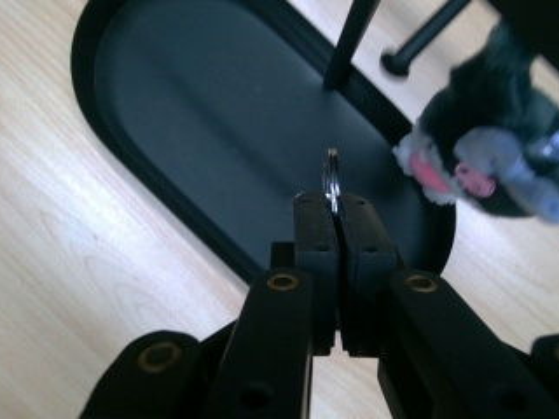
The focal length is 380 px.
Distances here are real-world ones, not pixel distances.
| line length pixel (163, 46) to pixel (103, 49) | 4.3 cm |
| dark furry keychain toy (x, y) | (486, 152) |
